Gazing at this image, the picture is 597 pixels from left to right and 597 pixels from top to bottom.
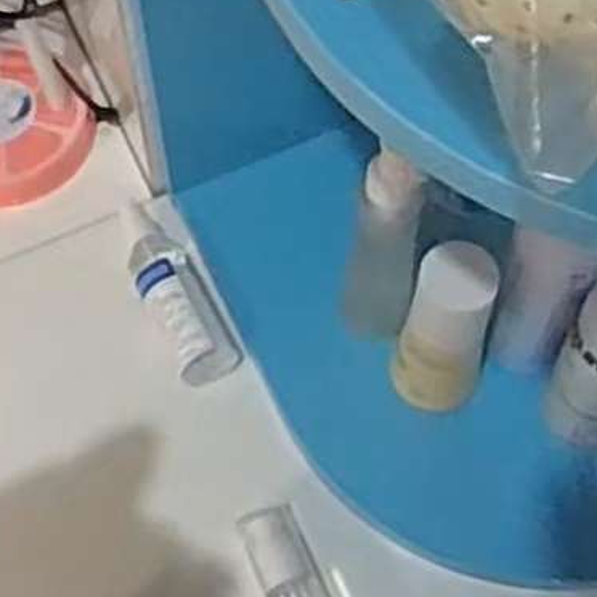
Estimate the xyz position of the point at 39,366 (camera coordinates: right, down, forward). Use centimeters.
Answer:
(-16.2, 4.2, 71.5)

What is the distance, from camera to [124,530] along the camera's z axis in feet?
2.299

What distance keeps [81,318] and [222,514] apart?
0.149 m

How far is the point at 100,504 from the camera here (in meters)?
0.705

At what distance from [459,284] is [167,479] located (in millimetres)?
217

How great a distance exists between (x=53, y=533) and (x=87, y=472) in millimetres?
41

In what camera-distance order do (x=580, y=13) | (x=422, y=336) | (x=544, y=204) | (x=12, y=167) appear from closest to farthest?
(x=580, y=13), (x=544, y=204), (x=422, y=336), (x=12, y=167)

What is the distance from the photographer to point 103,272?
74.0cm

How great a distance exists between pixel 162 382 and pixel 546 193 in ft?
1.365

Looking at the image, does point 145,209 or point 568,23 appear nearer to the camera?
point 568,23

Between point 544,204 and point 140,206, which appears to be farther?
point 140,206

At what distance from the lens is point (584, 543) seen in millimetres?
685

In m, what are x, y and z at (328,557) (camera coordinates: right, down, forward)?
(0.017, 0.152, 0.695)

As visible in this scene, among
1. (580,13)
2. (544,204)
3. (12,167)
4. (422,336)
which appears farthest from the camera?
(12,167)

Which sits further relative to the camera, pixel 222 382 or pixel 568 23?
pixel 222 382

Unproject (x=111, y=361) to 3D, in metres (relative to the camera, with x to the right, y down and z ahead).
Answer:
(-0.117, 0.039, 0.717)

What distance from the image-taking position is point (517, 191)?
0.342 m

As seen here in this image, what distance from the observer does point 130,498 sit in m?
0.704

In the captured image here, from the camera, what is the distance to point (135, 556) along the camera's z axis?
0.697 meters

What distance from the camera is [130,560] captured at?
0.697m

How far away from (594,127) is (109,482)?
1.707ft

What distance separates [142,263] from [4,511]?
178 mm

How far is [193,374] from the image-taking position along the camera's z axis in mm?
728
